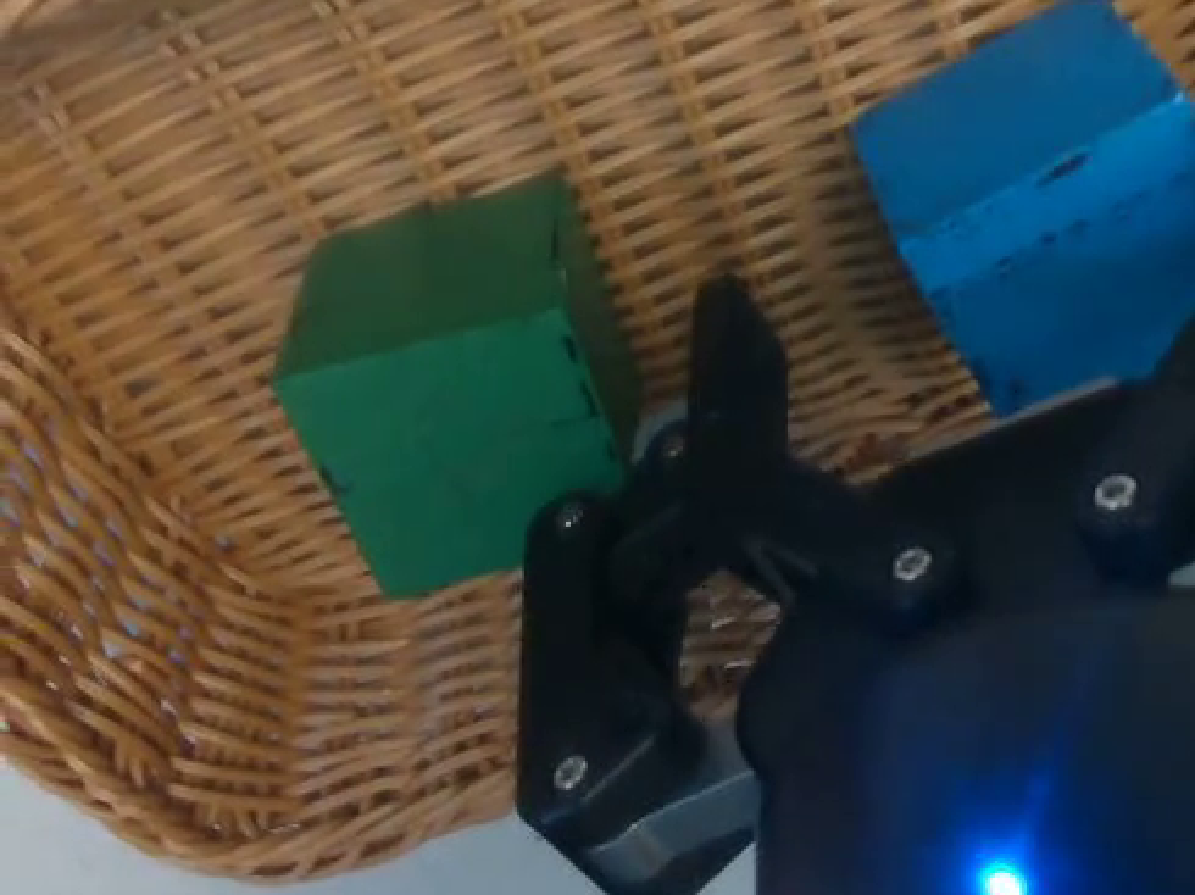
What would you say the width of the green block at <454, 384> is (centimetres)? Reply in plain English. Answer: About 6.4 cm, judging by the image.
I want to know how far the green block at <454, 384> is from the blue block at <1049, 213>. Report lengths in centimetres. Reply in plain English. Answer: Roughly 10.1 cm in a straight line.
